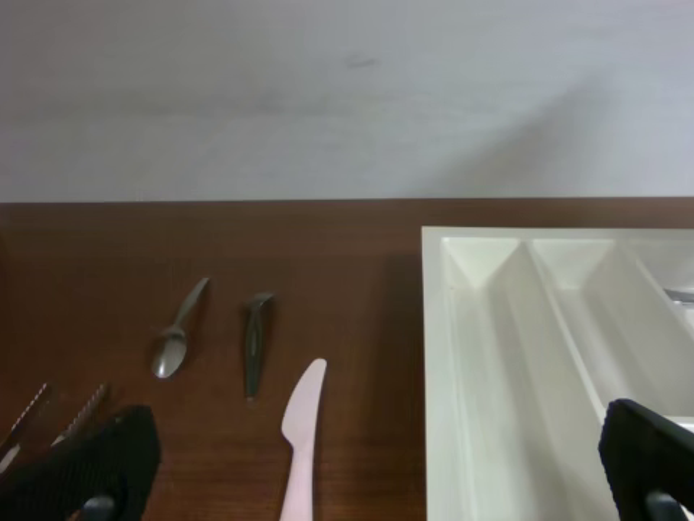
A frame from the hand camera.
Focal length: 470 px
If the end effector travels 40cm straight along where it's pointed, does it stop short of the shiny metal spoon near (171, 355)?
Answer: nope
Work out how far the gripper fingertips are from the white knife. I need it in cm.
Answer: about 22.8cm
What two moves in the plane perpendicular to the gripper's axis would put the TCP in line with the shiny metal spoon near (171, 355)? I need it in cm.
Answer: left 16.0cm / down 14.7cm
